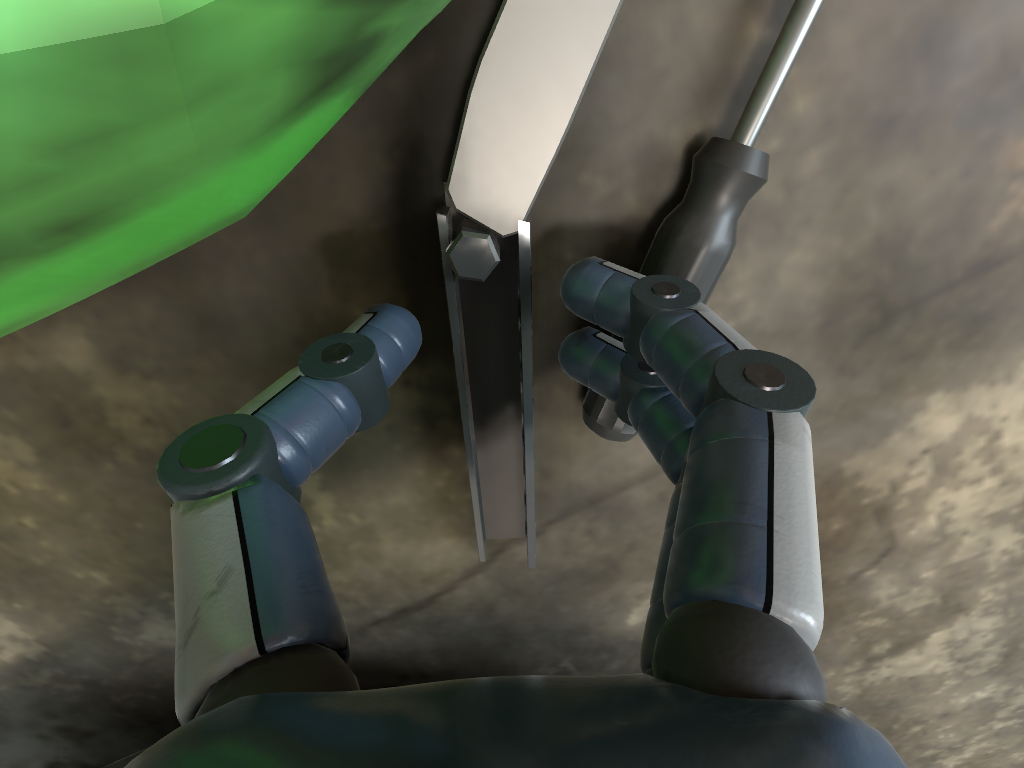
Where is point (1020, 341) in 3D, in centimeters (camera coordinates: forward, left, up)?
(14.9, -15.9, 1.3)

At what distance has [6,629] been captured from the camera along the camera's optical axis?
0.661ft

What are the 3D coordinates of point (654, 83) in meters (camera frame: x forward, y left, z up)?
(0.112, -0.033, 0.070)

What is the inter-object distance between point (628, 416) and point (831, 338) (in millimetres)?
84

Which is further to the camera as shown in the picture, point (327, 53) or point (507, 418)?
point (507, 418)

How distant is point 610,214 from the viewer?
0.126 m

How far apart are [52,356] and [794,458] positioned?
0.623 feet

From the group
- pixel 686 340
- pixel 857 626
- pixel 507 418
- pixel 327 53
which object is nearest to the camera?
pixel 327 53

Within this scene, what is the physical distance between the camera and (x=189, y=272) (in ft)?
0.426

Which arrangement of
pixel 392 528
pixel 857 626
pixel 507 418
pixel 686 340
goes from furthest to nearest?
pixel 857 626, pixel 392 528, pixel 507 418, pixel 686 340

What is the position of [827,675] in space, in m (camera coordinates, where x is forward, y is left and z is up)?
(0.241, -0.159, -0.147)

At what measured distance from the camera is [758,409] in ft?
0.226

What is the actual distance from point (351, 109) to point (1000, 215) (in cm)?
17.2

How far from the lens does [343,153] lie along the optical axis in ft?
0.383

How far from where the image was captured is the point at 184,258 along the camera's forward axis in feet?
0.420

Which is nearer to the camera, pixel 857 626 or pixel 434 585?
pixel 434 585

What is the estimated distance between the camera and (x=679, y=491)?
8.6cm

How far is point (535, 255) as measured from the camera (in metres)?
0.131

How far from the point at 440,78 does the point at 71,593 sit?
0.778ft

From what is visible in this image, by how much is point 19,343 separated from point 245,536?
13.4 cm

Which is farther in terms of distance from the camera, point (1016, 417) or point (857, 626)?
point (857, 626)

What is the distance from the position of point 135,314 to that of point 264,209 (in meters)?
0.051

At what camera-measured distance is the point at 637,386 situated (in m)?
0.104
